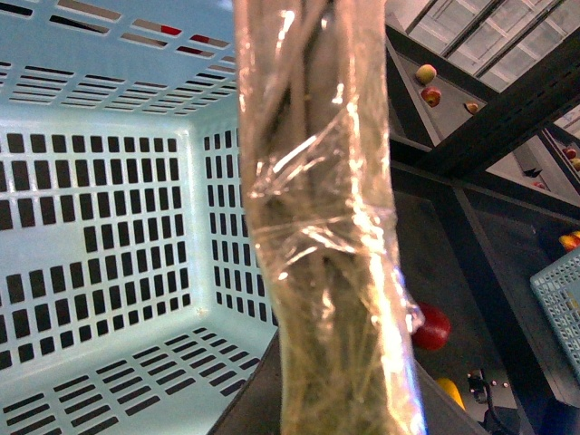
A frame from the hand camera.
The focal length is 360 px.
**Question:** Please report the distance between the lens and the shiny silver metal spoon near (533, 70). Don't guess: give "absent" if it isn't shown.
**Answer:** absent

**Question:** Given the spot at pixel (168, 90) and the spot at pixel (433, 147), return the one farther from the camera.
**Answer:** Of the pair the spot at pixel (168, 90) and the spot at pixel (433, 147), the one farther out is the spot at pixel (433, 147).

**Question:** Check whether the distance from the camera to the spot at pixel (124, 176) exceeds 50 cm. (Y/N)
**Answer:** N

